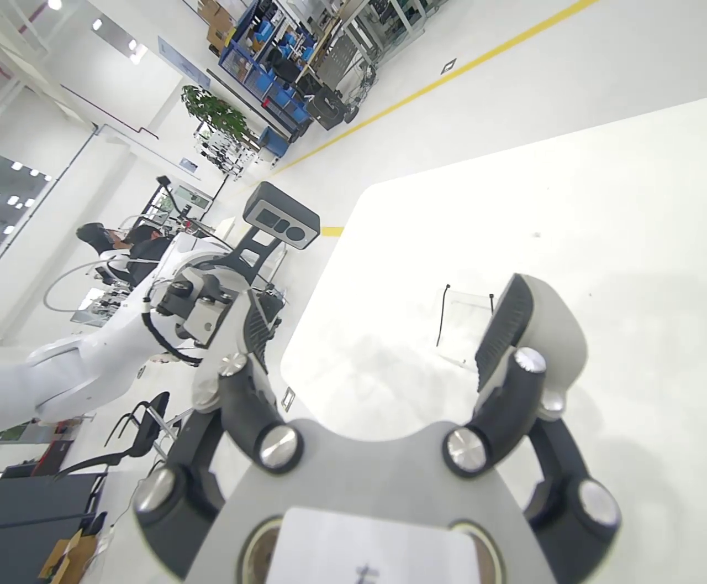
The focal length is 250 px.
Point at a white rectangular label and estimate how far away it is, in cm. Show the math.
Position in the image: (320, 546)
Endpoints: (277, 545), (474, 545)
Span in pixels = 474 - 277 = 197 px
Physical span ≈ 3.5 cm
Distance from the camera = focal length * physical span / span in pixels = 250 * 3.5 / 197 = 4.4 cm
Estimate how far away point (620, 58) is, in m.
1.116
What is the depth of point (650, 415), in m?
0.215
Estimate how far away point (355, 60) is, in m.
3.533
